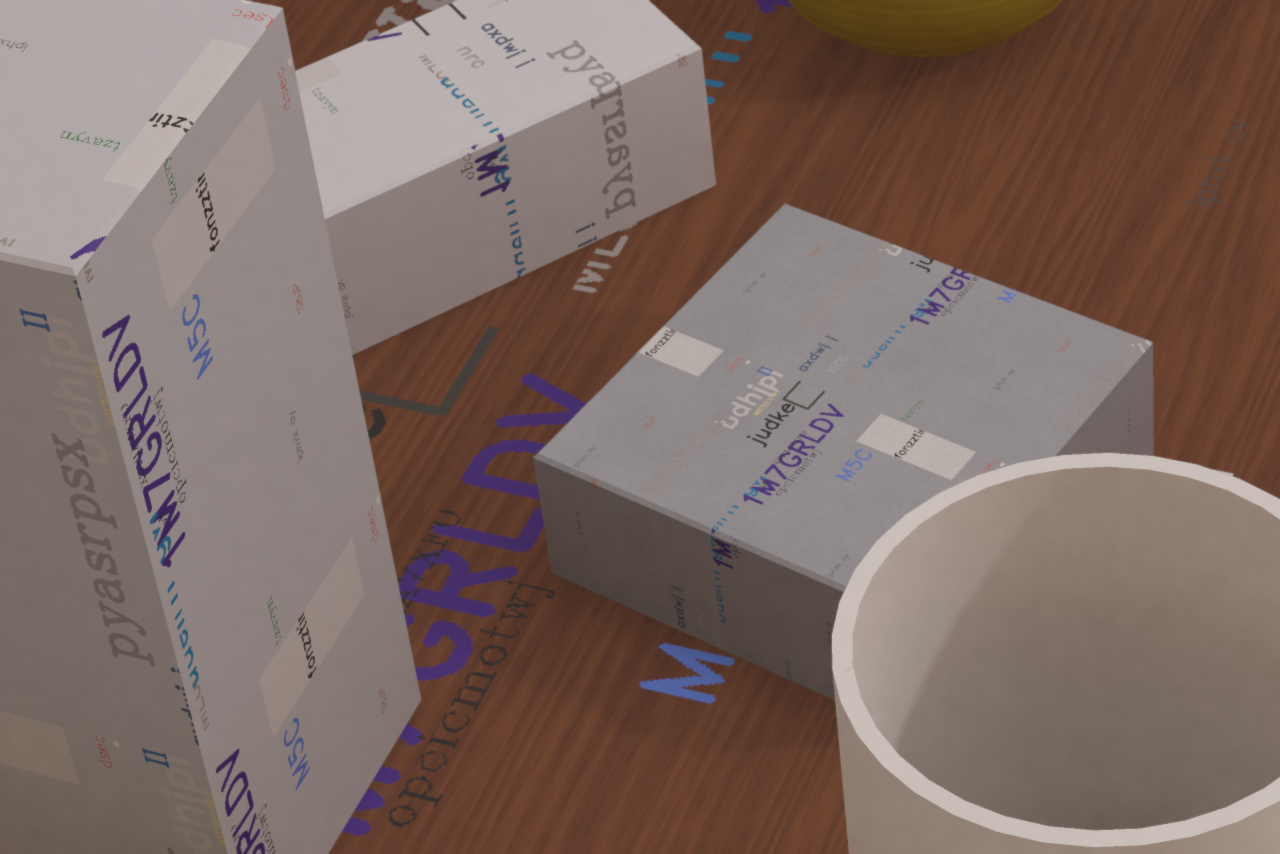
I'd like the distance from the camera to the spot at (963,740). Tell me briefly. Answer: The estimated depth of the spot at (963,740) from the camera is 23.9 inches.
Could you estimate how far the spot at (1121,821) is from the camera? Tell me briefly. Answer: In camera coordinates, the spot at (1121,821) has a depth of 24.7 inches.
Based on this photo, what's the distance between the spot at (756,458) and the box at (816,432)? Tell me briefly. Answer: The 3D distance between the spot at (756,458) and the box at (816,432) comes to 0.5 inches.
